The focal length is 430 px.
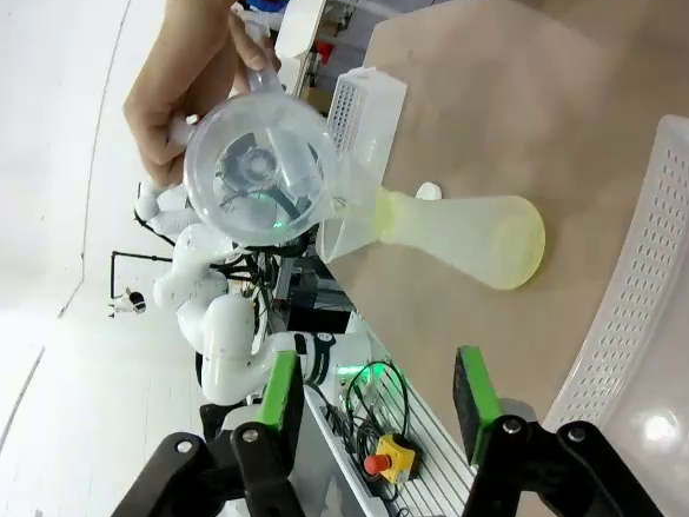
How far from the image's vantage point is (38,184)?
385.7 cm

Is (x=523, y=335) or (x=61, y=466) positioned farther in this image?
(x=61, y=466)

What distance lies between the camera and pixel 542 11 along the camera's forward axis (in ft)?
1.43

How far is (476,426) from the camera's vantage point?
0.11 meters

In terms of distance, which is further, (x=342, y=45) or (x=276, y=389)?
(x=342, y=45)

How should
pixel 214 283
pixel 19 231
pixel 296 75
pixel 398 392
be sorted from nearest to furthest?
pixel 398 392, pixel 214 283, pixel 296 75, pixel 19 231

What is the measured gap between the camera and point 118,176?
13.985 ft

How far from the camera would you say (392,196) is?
384mm

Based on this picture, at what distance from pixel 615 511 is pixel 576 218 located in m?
0.37

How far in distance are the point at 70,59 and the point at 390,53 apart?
438.6cm

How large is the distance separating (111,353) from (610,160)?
4.08 meters

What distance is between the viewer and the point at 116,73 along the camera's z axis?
3798mm

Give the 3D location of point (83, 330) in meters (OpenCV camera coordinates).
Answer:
(-2.586, 0.696, 3.606)

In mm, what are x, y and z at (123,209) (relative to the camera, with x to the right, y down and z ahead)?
(-2554, -574, 4426)

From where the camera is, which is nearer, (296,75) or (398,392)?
(398,392)

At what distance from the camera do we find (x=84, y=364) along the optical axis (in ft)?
10.44

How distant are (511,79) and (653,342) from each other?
14.48 inches

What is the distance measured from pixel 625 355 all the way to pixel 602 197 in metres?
0.15

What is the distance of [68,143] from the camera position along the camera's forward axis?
3853 mm

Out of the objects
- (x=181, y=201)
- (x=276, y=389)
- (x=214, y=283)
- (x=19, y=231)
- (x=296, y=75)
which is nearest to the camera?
(x=276, y=389)

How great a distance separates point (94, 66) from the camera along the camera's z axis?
3658 mm

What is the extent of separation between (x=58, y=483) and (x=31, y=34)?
14.151ft

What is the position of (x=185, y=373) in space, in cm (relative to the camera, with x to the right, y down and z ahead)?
(-147.4, 105.8, 364.3)
